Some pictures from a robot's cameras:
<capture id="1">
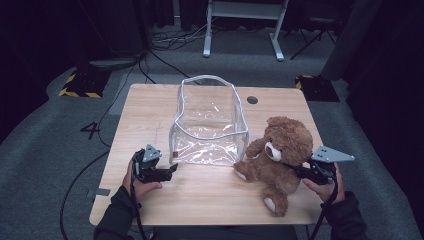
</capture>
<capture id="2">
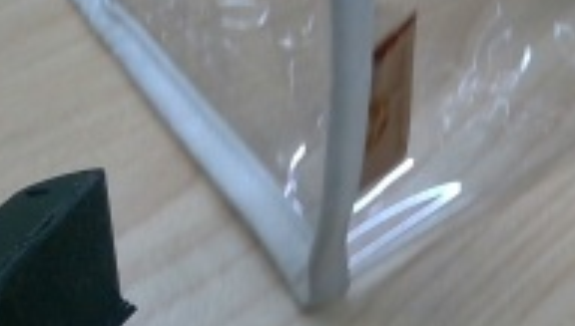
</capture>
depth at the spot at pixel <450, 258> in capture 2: 0.150 m
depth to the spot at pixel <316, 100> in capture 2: 0.181 m
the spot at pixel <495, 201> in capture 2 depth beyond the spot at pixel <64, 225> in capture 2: 0.076 m
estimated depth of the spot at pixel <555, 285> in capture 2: 0.145 m
